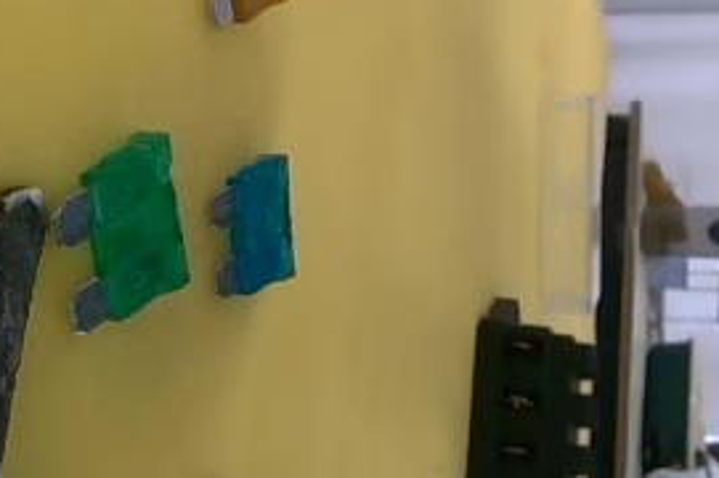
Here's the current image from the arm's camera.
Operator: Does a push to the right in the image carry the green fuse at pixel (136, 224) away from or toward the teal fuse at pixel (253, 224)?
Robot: toward
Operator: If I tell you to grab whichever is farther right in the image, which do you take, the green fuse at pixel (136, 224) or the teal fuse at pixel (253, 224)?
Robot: the teal fuse
